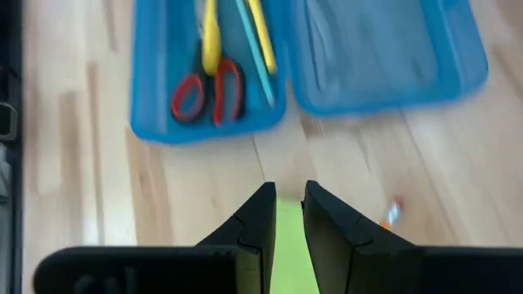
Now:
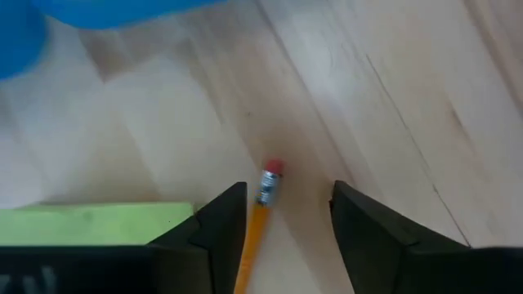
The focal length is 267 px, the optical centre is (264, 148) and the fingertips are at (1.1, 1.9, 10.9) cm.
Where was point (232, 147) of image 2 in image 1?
[374, 188]
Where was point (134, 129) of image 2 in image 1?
[319, 169]
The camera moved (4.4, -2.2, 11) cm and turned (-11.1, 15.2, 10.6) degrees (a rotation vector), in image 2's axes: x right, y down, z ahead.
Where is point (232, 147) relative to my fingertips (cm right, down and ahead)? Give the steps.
Same point in image 1: (374, 188)
Lens distortion: small
With the camera's turn undone = (374, 188) rotated by (11.1, -15.2, -10.6) degrees = (298, 122)
Parallax in x = 298 - 232 = 66 px
Pixels from centre = 298 - 264 = 34 px
Depth = (focal length * move right - pixels from centre * move ahead) / parallax = (267 * 4.4 - 34 * 11) / 66 = (1174.8 - 374) / 66 = 800.8 / 66 = 12.1 cm
Right of the camera = (x - centre x) * depth / focal length = (232 - 264) * 12.1 / 267 = -1.5 cm
Down from the camera = (y - centre y) * depth / focal length = (147 - 148) * 12.1 / 267 = 0.0 cm
Offset = (right, down, depth) - fingertips = (-1.5, 0.0, 12.1) - (1.1, 1.9, 10.9) = (-2.6, -1.9, 1.2) cm
If I closed now, would that point be between the fingertips? no
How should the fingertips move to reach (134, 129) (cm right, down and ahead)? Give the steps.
Same point in image 1: (319, 169)
Lens distortion: small
With the camera's turn undone = (319, 169) rotated by (11.1, -15.2, -10.6) degrees = (246, 113)
Parallax in x = 246 - 134 = 112 px
Pixels from centre = 246 - 264 = -18 px
Depth = (focal length * move right - pixels from centre * move ahead) / parallax = (267 * 4.4 - (-18) * 11) / 112 = (1174.8 - (-198)) / 112 = 1372.8 / 112 = 12.3 cm
Right of the camera = (x - centre x) * depth / focal length = (134 - 264) * 12.3 / 267 = -6.0 cm
Down from the camera = (y - centre y) * depth / focal length = (129 - 148) * 12.3 / 267 = -0.9 cm
Offset = (right, down, depth) - fingertips = (-6.0, -0.9, 12.3) - (1.1, 1.9, 10.9) = (-7.1, -2.8, 1.4) cm
If I closed now, would that point be between the fingertips? no
